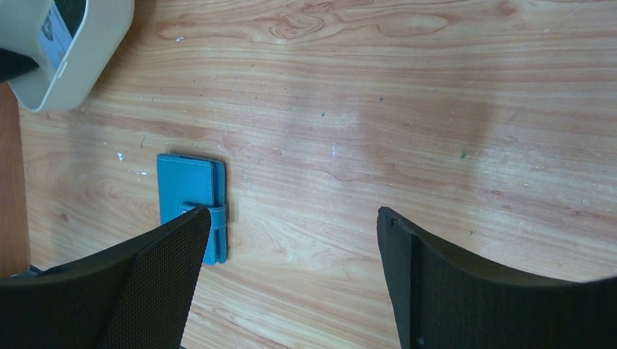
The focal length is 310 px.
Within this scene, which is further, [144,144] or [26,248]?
[26,248]

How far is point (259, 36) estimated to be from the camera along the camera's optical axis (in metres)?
0.254

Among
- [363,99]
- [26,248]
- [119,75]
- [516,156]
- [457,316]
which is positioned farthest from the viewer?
[26,248]

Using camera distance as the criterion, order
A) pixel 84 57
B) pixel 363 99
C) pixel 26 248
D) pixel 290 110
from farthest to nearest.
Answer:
pixel 26 248
pixel 84 57
pixel 290 110
pixel 363 99

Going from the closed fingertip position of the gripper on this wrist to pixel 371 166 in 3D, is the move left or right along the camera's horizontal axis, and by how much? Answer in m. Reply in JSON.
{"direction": "right", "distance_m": 0.055}

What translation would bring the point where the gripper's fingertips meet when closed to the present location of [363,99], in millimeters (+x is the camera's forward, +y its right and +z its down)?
(79, 48, -73)

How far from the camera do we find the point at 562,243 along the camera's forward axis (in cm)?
19.2

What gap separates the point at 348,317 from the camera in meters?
0.270

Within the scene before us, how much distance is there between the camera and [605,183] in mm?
178

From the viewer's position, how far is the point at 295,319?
0.296m

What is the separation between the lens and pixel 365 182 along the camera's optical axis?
0.240m

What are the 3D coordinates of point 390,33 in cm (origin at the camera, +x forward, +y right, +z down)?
(21.1, 5.8, -9.5)

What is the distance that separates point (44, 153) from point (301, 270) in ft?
1.342

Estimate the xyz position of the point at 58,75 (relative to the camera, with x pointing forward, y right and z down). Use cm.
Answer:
(28.5, -22.8, -8.9)

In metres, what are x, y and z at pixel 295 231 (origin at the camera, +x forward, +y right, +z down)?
(0.277, -0.009, 0.052)

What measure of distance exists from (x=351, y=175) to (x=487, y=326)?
0.186 meters

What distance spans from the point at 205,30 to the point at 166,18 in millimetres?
49

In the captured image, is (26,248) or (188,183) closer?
(188,183)

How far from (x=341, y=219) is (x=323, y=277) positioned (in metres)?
0.058

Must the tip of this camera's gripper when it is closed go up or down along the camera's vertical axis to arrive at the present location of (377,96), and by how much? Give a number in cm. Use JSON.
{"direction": "up", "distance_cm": 7.4}

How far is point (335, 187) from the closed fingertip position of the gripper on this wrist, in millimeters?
107

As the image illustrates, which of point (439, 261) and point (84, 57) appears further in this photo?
point (84, 57)

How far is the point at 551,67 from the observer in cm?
17.8

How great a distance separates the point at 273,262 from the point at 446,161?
0.578 feet

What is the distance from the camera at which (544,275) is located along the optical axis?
0.656 ft

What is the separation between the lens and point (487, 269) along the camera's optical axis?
74 mm

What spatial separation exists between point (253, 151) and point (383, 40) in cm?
14.0
